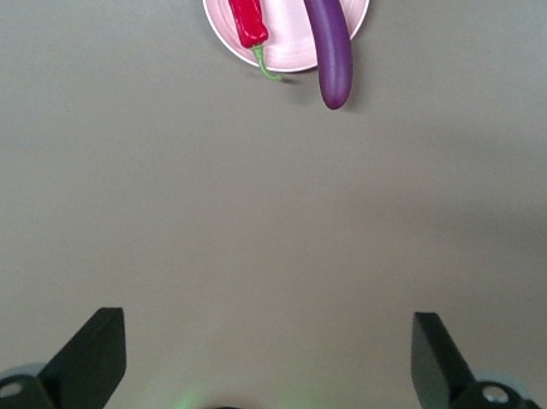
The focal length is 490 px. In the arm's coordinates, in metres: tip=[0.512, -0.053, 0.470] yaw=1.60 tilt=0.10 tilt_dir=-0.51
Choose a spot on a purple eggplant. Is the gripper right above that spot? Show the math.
Purple eggplant: at (325, 13)
Going straight down, the gripper lands at: (311, 140)
Error right in the picture ≈ 0.019 m
Error up in the picture ≈ 0.149 m
Picture right, in the arm's axes = (cos(yaw), sin(yaw)) = (cos(1.60), sin(1.60)) = (-0.029, 1.000)
Picture up, in the arm's axes = (-sin(yaw), cos(yaw)) = (-1.000, -0.029)
Move = error right × picture right + error up × picture up = 0.019 × (-0.029, 1.000) + 0.149 × (-1.000, -0.029) = (-0.150, 0.015) m
Goal = tip + move = (0.512, -0.053) + (-0.150, 0.015) = (0.362, -0.038) m
Length of the move = √((-0.150)² + 0.015²) = 0.151 m
Lined up (within 0.02 m)? 0.151 ≥ 0.02, so no
